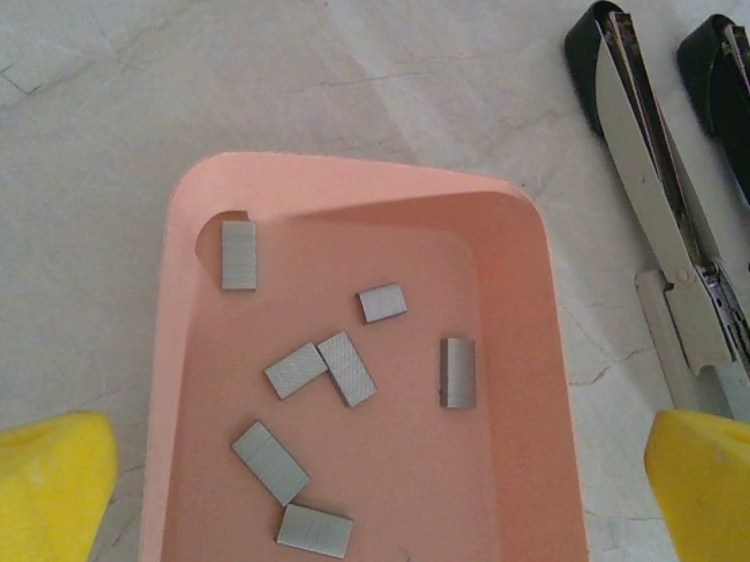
Q: The stapler located at (654,186): how far in front of the fingers, along the direction the hand points? (in centimetres)
A: 16.3
Q: How far to the left or right of where the gripper is pointing is the staples located at (345,368)? (in centimetres)
A: left by 1.2
Q: If the end effector should aim straight at the pink tray located at (358,181), what in-plane move is needed? (in centimetres)
A: left by 0.7, then up by 0.9
Q: What is the lateral distance, with direction, from the gripper tips to the stapler located at (654,186)? (in centimetres)
A: right by 12.9
Q: If we only count the gripper's forward direction, how far is the staples located at (345,368) from the fingertips? (in centimetres)
A: 8.6
